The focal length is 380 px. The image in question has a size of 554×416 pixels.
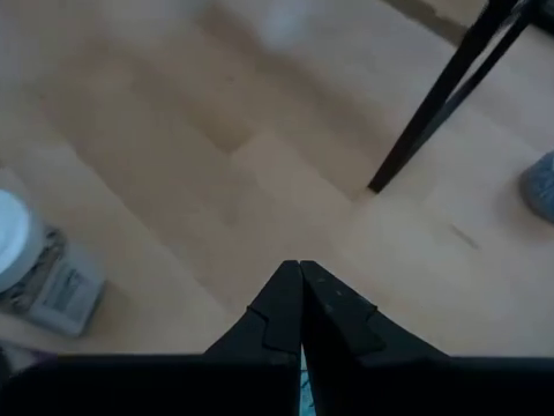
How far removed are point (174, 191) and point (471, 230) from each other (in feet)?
0.780

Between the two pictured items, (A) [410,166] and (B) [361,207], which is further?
(A) [410,166]

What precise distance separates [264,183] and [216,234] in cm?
5.8

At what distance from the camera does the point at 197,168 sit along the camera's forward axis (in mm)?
297

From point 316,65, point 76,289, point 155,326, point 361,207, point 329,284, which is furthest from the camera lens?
point 316,65

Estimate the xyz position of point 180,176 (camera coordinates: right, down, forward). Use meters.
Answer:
(-0.076, -0.025, 0.291)

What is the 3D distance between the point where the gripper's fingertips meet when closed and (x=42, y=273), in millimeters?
128

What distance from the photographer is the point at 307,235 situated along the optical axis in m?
0.283

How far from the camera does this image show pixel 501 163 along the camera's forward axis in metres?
0.341

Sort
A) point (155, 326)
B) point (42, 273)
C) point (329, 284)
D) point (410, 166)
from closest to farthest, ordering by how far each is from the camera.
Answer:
point (329, 284)
point (42, 273)
point (155, 326)
point (410, 166)

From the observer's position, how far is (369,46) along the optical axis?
15.32 inches

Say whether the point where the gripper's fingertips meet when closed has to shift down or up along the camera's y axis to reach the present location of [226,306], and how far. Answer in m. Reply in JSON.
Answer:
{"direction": "down", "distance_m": 0.048}

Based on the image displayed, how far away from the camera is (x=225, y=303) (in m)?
0.251

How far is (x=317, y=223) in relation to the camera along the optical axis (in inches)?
11.35

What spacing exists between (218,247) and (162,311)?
5.8 centimetres

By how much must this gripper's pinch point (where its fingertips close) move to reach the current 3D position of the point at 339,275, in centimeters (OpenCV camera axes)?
(3.9, 3.0, 16.3)

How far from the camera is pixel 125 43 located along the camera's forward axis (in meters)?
0.348

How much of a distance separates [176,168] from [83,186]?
0.230 feet

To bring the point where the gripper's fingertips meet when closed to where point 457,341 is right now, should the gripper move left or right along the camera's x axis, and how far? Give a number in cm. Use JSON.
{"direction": "right", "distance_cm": 11.9}

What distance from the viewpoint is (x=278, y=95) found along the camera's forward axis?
0.343 metres

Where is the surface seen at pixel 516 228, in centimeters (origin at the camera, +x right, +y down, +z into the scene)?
(19.6, 1.7, 31.1)

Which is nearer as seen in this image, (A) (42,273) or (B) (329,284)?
(B) (329,284)

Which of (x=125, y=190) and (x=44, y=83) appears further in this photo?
(x=44, y=83)

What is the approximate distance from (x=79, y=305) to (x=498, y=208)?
0.323m

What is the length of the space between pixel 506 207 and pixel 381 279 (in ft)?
0.444

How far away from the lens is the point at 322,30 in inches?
15.40

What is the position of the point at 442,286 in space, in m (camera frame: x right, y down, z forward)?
(0.122, 0.058, 0.279)
